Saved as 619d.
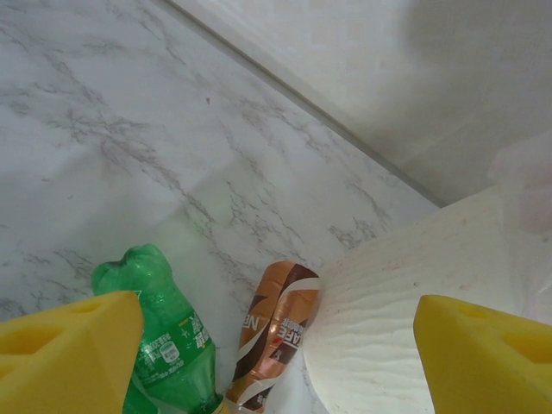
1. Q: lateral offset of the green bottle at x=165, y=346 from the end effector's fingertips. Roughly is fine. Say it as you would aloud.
Left by eight centimetres
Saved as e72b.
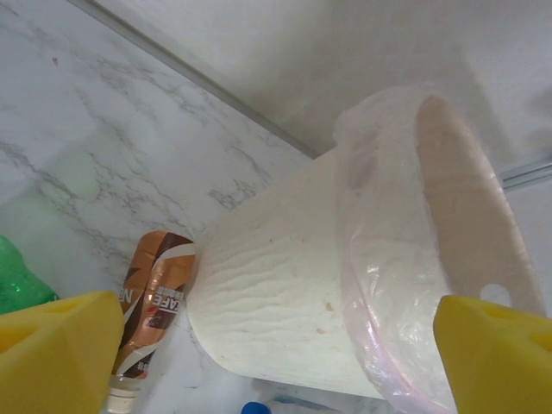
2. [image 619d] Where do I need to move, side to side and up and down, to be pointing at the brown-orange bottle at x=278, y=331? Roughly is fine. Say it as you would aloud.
Left by zero centimetres, then down by eighteen centimetres
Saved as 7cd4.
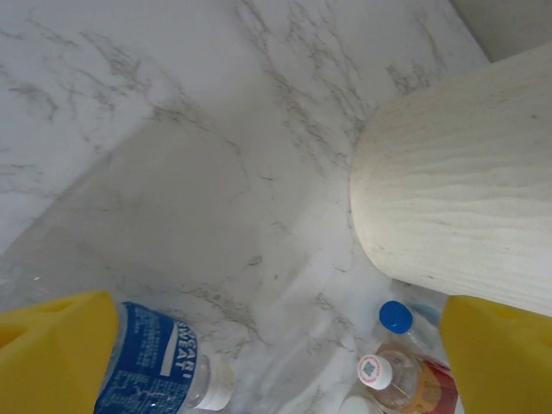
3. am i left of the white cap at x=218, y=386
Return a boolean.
False
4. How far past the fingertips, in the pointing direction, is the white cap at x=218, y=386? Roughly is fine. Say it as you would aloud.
Six centimetres
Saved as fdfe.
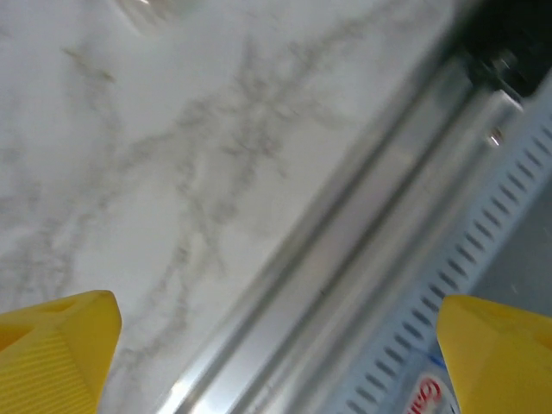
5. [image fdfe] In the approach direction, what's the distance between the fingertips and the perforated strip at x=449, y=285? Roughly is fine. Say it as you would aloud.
Eleven centimetres
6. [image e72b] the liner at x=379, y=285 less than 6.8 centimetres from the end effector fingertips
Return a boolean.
False
